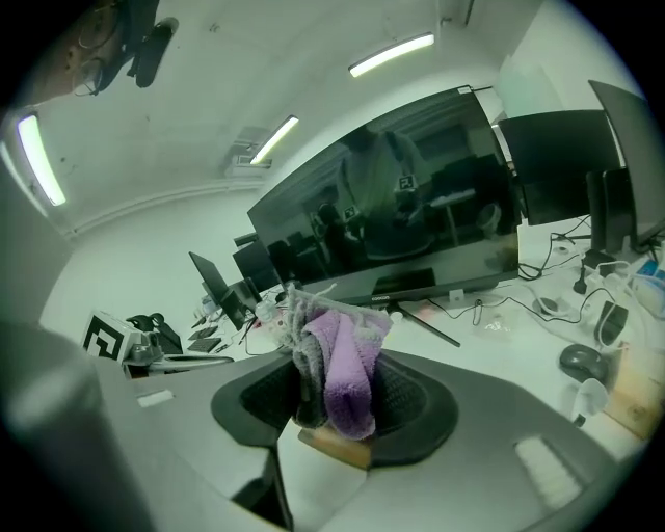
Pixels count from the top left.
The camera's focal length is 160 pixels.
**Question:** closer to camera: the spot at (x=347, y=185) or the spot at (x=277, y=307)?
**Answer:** the spot at (x=347, y=185)

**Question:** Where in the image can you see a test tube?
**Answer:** test tube not found

